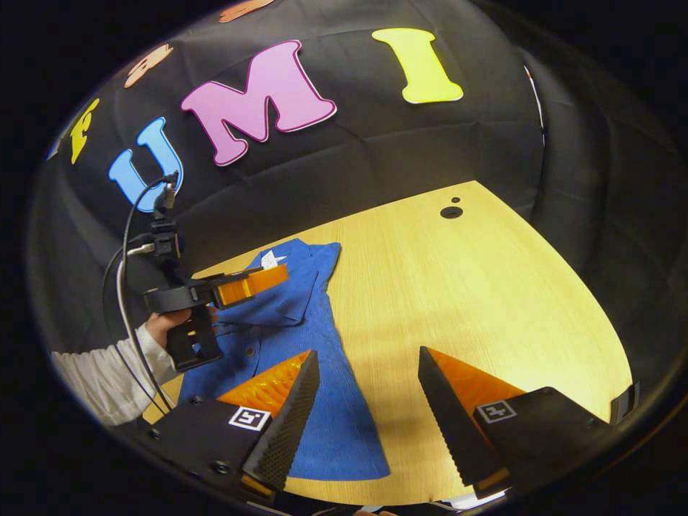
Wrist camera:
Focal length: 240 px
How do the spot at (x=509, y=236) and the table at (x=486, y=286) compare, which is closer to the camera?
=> The table at (x=486, y=286)
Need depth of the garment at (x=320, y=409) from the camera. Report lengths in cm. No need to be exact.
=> 25 cm
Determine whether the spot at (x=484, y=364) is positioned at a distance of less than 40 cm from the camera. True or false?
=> True
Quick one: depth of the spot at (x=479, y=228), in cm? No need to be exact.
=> 42 cm
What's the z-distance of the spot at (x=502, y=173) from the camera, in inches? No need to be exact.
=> 21 in
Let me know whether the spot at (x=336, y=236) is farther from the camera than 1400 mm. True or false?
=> False
